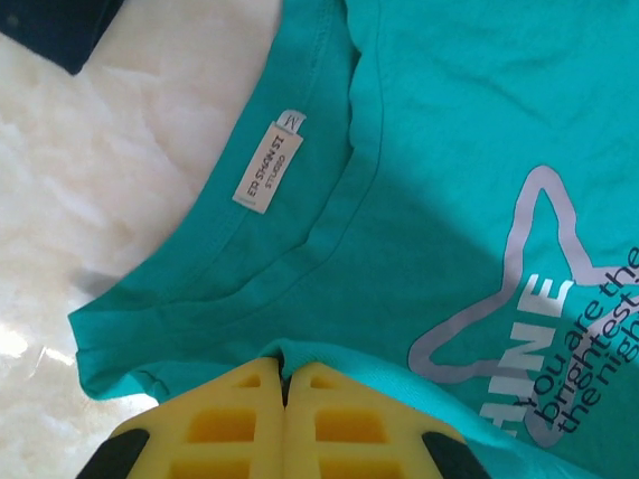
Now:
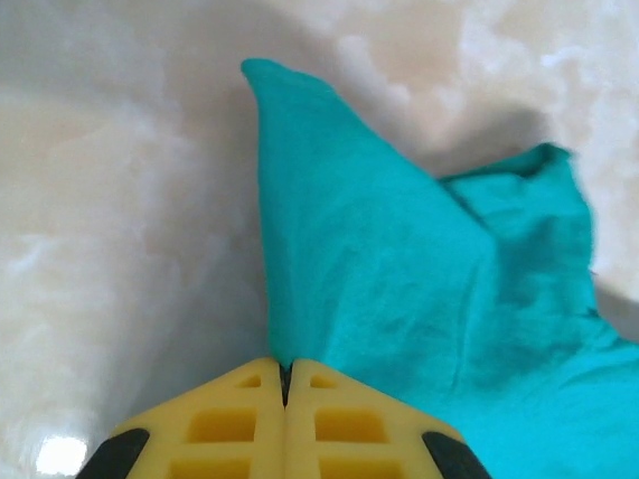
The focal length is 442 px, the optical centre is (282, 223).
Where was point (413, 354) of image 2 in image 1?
[477, 170]
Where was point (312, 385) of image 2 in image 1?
on the gripper
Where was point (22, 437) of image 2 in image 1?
[168, 110]
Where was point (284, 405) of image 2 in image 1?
on the gripper
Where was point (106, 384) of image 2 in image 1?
[249, 93]
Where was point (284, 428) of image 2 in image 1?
on the gripper
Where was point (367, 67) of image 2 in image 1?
out of view
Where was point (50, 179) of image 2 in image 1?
out of view
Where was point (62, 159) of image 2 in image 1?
out of view
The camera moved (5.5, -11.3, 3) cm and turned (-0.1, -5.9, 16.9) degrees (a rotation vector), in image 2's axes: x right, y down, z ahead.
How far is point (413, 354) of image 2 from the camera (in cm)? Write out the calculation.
In image 1: (477, 170)
Lens distortion: small
Corrected for the turn = (477, 170) rotated by (0.1, 5.9, -16.9) degrees = (508, 102)
Disparity in y = 102 − 354 = -252 px
Pixels from centre = 102 − 223 = -121 px
Depth = (focal length × move down − pixels from centre × move ahead) / disparity = (442 × (-11.3) − (-121) × 3) / (-252) = (-4994.6 − (-363)) / (-252) = -4631.6 / (-252) = 18.4 cm
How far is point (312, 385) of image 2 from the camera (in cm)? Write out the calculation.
In image 1: it moves with the camera, so can't triangulate
Depth ≈ 8.1 cm
